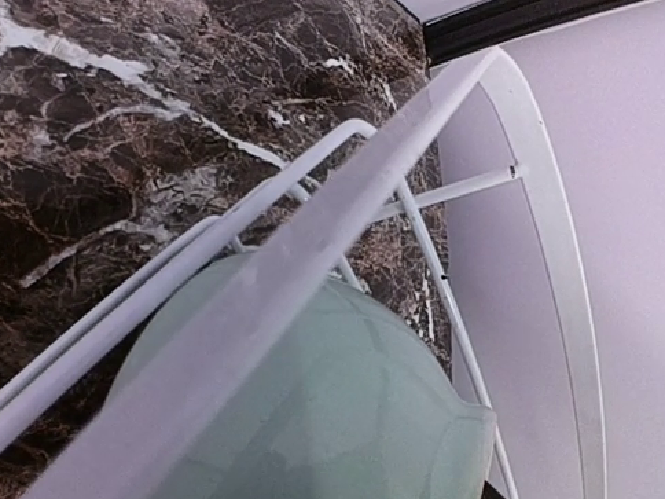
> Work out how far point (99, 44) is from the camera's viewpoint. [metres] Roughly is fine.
Point (99, 44) sits about 0.14m away.
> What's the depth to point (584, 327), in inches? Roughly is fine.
Roughly 5in.
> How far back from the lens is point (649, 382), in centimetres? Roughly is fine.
That's 28cm.
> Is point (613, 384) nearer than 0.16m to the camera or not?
no
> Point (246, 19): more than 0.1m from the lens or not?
yes
